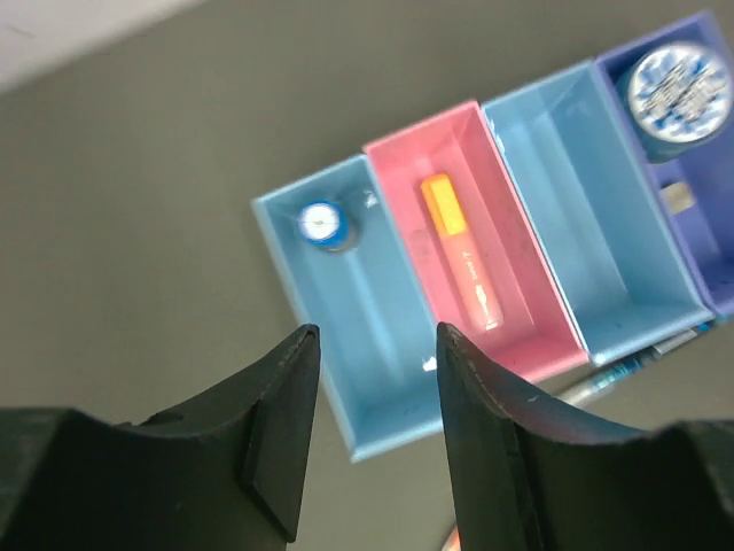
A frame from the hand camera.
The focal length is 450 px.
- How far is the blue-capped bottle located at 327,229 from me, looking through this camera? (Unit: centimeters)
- 27.5 centimeters
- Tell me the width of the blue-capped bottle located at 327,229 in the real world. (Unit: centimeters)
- 3.0 centimeters
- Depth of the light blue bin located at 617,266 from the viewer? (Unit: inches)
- 12.9 inches
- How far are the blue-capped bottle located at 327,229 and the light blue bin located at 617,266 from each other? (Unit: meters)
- 0.215 meters
